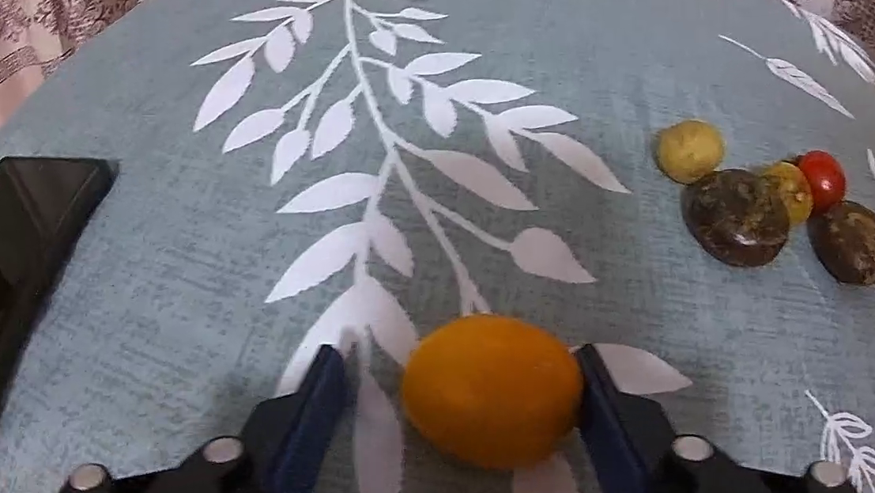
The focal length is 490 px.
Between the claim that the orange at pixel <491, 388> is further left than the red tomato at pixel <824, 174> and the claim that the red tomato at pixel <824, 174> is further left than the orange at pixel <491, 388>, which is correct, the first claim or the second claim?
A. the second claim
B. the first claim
B
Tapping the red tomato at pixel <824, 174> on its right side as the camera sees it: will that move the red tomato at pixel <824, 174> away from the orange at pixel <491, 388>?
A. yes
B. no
B
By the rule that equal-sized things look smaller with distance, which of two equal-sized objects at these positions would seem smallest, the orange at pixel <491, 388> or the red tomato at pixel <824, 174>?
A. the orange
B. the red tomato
B
